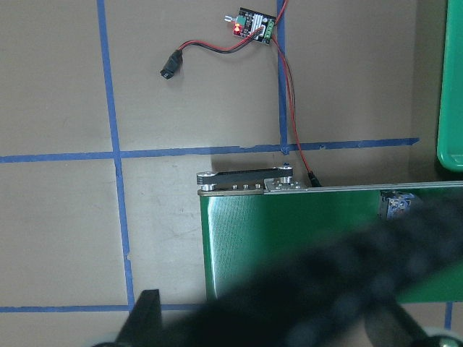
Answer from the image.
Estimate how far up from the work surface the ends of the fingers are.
32.6cm.
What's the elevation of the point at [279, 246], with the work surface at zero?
7.4cm.
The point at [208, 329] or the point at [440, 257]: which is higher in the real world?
The point at [208, 329].
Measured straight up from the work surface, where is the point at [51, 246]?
0.0cm.
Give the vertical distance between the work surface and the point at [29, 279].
0.0cm.
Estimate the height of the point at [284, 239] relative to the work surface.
7.4cm.
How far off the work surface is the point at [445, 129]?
2.1cm.
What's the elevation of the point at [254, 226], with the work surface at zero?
7.4cm.
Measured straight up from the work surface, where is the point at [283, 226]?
7.4cm.
